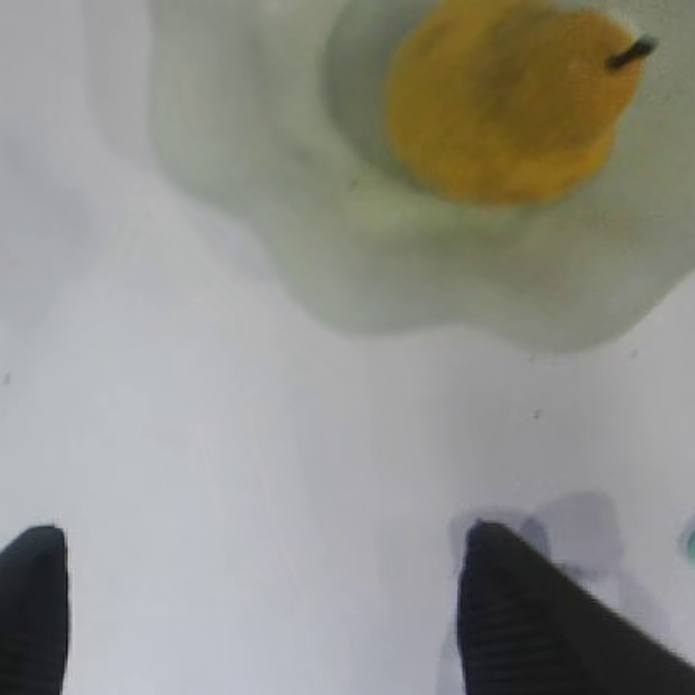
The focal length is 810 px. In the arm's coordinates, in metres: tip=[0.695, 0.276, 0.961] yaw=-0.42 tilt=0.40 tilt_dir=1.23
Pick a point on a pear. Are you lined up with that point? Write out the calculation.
Pear: at (509, 91)
Spot straight below the gripper: (272, 466)
Gap right in the picture ≈ 0.069 m
Gap up in the picture ≈ 0.116 m
Picture right, in the arm's axes = (cos(yaw), sin(yaw)) = (cos(-0.42), sin(-0.42)) = (0.913, -0.408)
Picture up, in the arm's axes = (-sin(yaw), cos(yaw)) = (0.408, 0.913)
Move = gap right × picture right + gap up × picture up = 0.069 × (0.913, -0.408) + 0.116 × (0.408, 0.913) = (0.110, 0.078) m
Goal = tip + move = (0.695, 0.276) + (0.110, 0.078) = (0.805, 0.354) m
Distance to move = √(0.110² + 0.078²) = 0.135 m
Lined up (within 0.02 m)? 0.135 ≥ 0.02, so no
